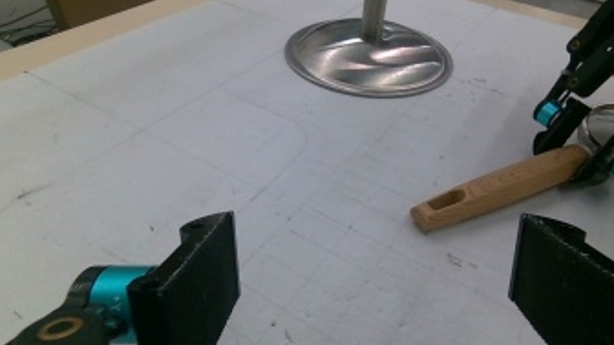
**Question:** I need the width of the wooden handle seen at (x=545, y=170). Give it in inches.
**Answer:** 0.7

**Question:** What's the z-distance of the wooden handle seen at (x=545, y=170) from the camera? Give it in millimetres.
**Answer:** 231

